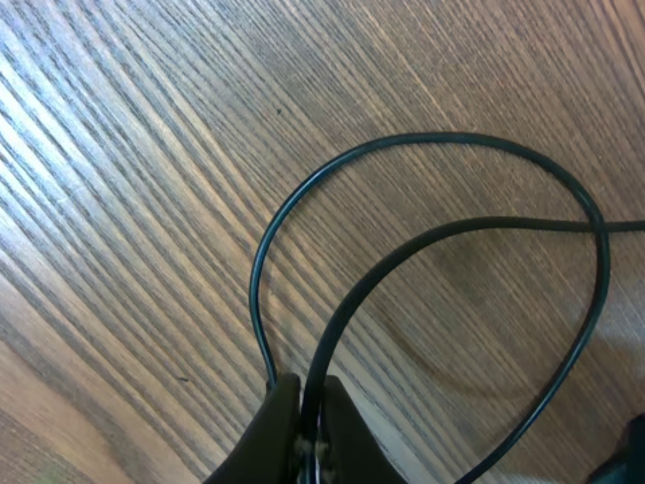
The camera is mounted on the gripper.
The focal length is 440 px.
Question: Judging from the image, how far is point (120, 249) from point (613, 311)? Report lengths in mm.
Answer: 194 millimeters

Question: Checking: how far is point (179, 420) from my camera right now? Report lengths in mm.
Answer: 187 millimeters

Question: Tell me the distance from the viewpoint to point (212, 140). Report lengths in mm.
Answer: 148 millimeters

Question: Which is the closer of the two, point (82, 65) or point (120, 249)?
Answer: point (82, 65)

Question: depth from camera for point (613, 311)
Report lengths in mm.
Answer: 175 millimeters

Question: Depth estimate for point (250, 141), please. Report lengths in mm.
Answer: 149 millimeters

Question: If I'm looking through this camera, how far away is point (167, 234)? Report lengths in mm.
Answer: 159 millimeters

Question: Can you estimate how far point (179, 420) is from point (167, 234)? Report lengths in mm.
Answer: 85 millimeters

